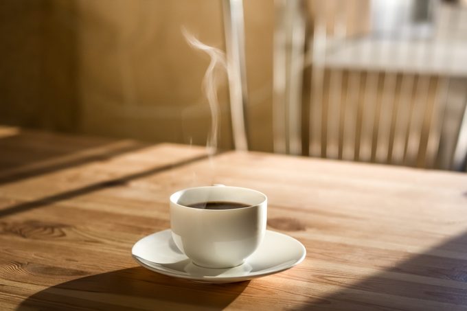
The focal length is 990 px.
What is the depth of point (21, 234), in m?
0.984
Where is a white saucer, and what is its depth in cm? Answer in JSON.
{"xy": [252, 268], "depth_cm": 86.0}
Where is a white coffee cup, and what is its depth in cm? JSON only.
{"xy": [218, 225], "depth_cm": 83.9}
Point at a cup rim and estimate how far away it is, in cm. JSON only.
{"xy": [222, 211], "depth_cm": 83.7}
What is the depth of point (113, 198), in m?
1.116
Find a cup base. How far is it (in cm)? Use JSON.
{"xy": [218, 267], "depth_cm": 85.9}
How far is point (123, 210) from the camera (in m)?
1.065
